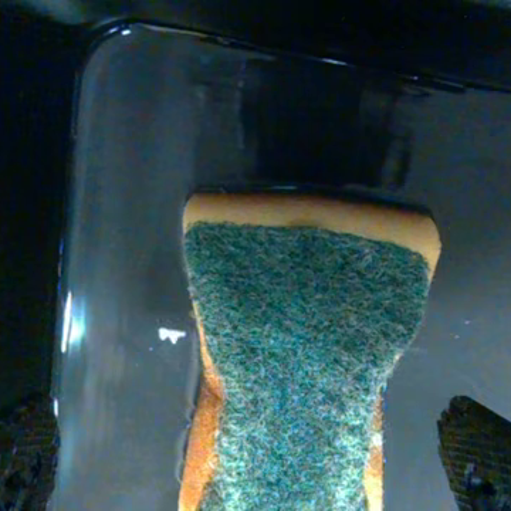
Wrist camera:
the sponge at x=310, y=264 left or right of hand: Right
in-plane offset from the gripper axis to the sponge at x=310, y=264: Right 1.3 centimetres, up 3.2 centimetres
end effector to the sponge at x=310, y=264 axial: 0.7 centimetres
